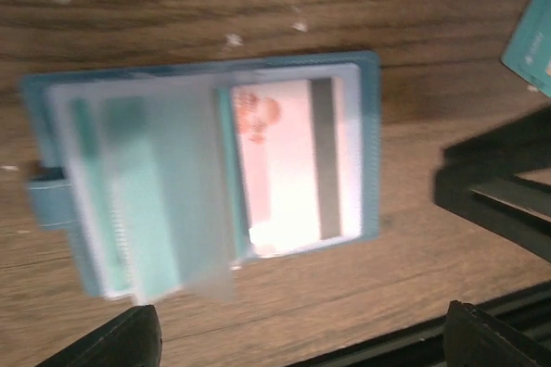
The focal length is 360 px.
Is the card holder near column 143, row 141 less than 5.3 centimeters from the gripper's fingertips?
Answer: No.
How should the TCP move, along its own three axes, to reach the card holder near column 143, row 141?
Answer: 6.5 centimeters left, 2.8 centimeters up, 7.2 centimeters forward.
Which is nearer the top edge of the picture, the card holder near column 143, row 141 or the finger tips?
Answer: The card holder near column 143, row 141.
